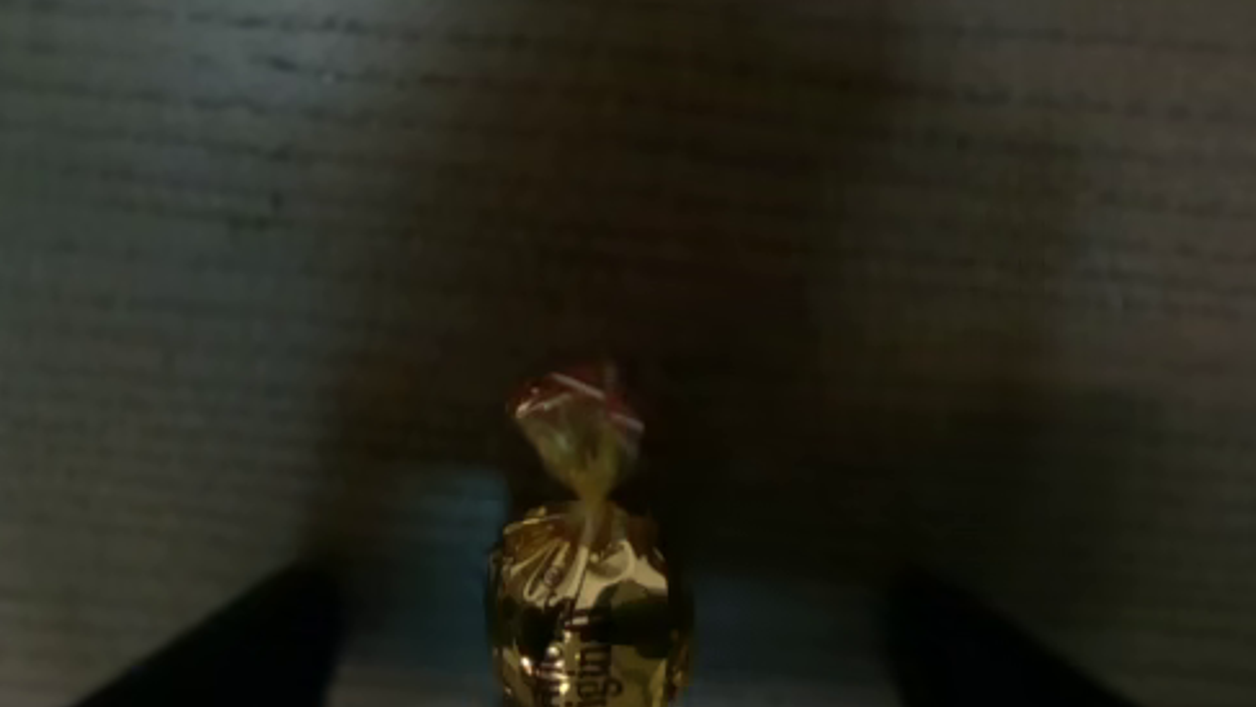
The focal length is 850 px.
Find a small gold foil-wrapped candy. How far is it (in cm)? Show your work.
Position in the image: (589, 605)
Edge pixels: (490, 574), (662, 561)
Span in pixels = √((662 - 490)² + (574 - 561)²) = 172 px
True span ≈ 1.7 cm
Depth = focal length × true span / span in pixels = 850 × 1.7 / 172 = 8.4 cm
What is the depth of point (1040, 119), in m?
0.074
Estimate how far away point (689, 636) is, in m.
0.084
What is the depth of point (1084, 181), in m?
0.076
